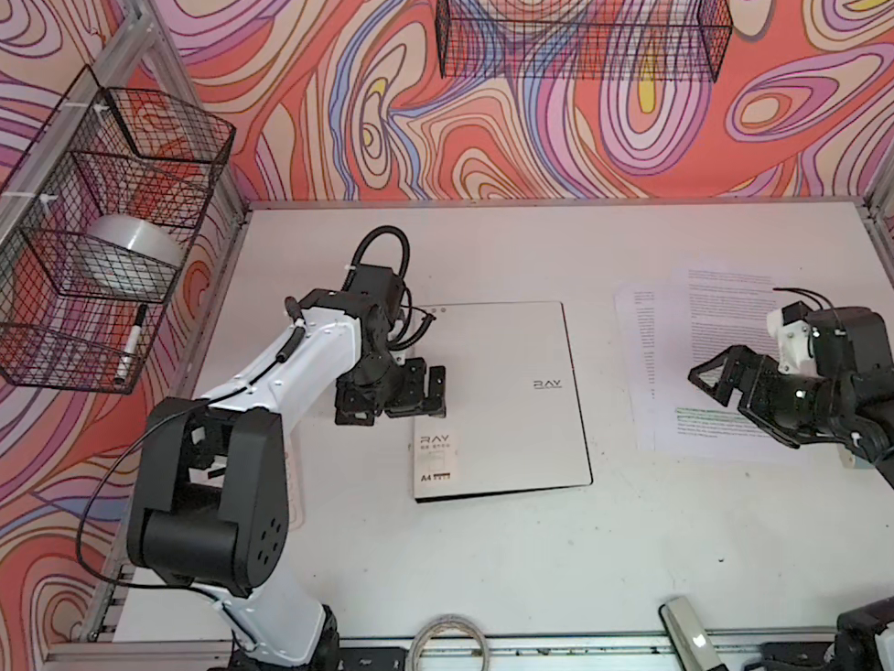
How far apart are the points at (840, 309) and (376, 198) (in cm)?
86.5
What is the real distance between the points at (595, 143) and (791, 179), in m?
0.386
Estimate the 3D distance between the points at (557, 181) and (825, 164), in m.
0.496
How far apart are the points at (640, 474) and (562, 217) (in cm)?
53.3
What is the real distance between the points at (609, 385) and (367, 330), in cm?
43.8
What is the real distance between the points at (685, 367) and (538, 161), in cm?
45.7
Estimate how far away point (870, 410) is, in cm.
58.1
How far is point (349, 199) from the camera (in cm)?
126.9
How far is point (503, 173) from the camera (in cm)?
123.6
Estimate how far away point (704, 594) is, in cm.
81.5
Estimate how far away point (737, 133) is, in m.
1.186
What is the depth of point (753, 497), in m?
0.902
